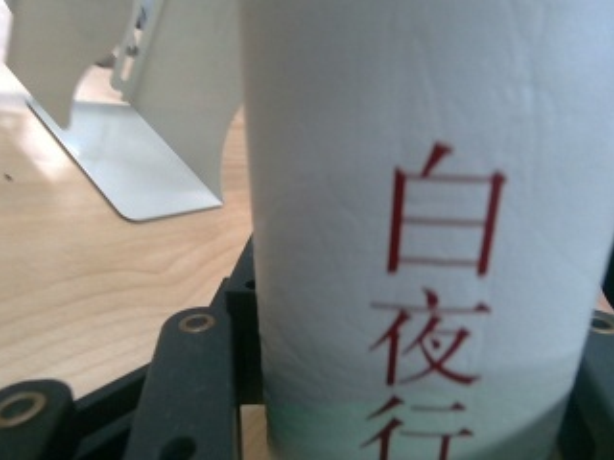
estimated depth of the white book near column 438, row 192 = 4.7 cm.
depth at the spot at column 152, row 156 = 33.2 cm.
depth of the light wooden desk near column 37, row 278 = 21.0 cm.
camera range to the spot at column 307, row 399 = 6.4 cm.
closest between the pale metal bookend near column 139, row 125 and the spot at column 480, row 45 = The spot at column 480, row 45.
the spot at column 524, row 353 camera distance = 5.5 cm.
